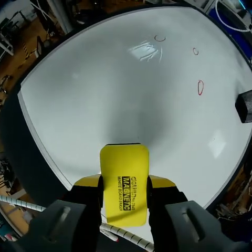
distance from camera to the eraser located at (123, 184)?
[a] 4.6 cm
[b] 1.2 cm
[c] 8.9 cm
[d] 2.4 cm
c
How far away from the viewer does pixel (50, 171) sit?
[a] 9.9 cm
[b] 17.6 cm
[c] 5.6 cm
b
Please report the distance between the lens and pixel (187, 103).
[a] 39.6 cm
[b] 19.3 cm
b
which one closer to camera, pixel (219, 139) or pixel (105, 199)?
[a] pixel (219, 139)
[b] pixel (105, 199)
b
